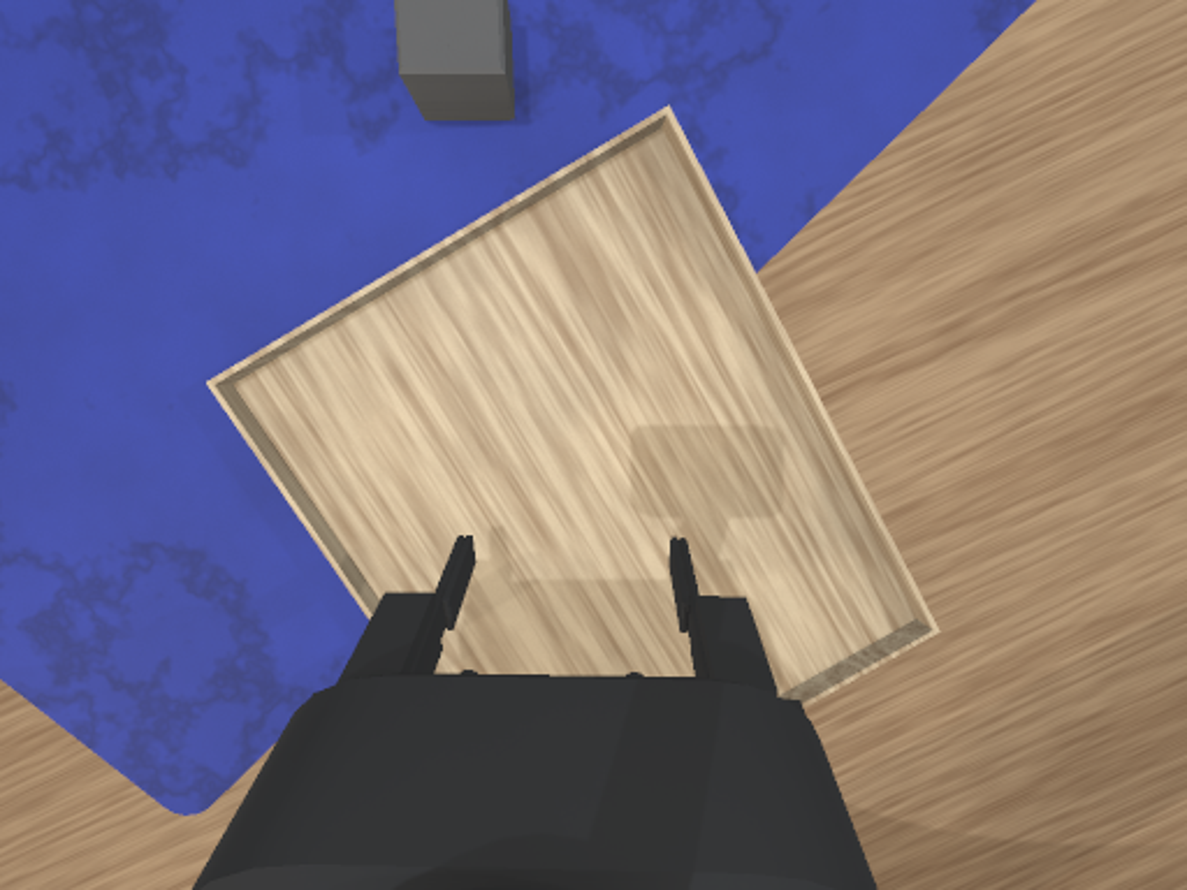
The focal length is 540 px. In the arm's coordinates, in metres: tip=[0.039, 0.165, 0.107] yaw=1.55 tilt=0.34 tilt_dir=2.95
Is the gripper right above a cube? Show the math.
Cube: pixel (457, 59)
Going straight down, the gripper lands at: (571, 521)
Error right in the image: about -0.034 m
Error up in the image: about 0.155 m
Image right, in the arm's axes = (cos(yaw), sin(yaw)) = (cos(1.55), sin(1.55)) = (0.021, 1.000)
Image up, in the arm's axes = (-sin(yaw), cos(yaw)) = (-1.000, 0.021)
Move = error right * image right + error up * image up = -0.034 * (0.021, 1.000) + 0.155 * (-1.000, 0.021) = (-0.156, -0.031) m
Target = tip + move = (0.039, 0.165) + (-0.156, -0.031) = (-0.117, 0.134) m
Length of the move = sqrt((-0.156)^2 + (-0.031)^2) = 0.159 m
Lined up (within 0.02 m)? 0.159 >= 0.02, so no
